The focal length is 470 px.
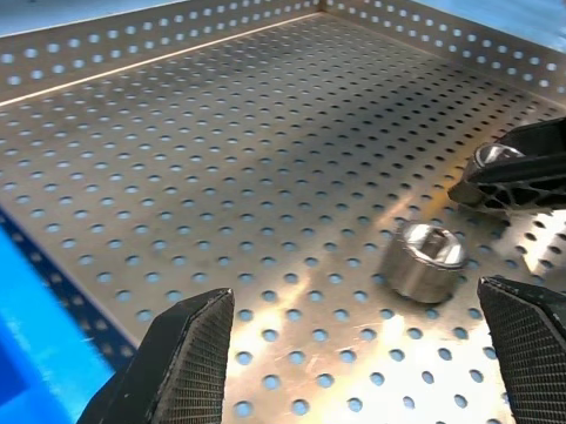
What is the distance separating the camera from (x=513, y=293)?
0.298 feet

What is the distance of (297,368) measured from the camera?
19.9 centimetres

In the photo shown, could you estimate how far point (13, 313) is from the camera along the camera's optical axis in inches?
5.87

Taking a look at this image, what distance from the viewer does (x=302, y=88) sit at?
407 mm

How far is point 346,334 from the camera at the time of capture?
0.21 metres

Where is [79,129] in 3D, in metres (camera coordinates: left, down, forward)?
(0.139, -0.056, 0.326)

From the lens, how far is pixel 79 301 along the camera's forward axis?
211 mm

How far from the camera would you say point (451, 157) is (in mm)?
340

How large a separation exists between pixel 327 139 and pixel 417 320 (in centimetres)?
16.8

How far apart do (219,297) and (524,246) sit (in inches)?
9.29

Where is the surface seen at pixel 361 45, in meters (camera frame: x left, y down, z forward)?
(-0.083, -0.176, 0.491)

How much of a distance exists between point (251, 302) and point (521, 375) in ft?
0.51

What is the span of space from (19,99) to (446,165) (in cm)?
31.6

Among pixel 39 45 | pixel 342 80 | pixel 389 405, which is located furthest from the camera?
pixel 342 80

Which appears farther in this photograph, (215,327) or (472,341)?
(472,341)

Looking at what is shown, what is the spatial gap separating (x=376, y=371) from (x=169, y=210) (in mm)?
148

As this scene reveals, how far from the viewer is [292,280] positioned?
0.24m

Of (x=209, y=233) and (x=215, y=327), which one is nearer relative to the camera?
(x=215, y=327)

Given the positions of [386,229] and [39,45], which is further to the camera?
[39,45]

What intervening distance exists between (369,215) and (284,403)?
0.436ft

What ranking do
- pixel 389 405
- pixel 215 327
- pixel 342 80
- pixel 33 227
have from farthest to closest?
pixel 342 80 > pixel 33 227 > pixel 389 405 > pixel 215 327

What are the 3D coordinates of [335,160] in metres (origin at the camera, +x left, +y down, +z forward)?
(-0.037, -0.036, 0.328)

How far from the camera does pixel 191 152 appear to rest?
0.32 metres
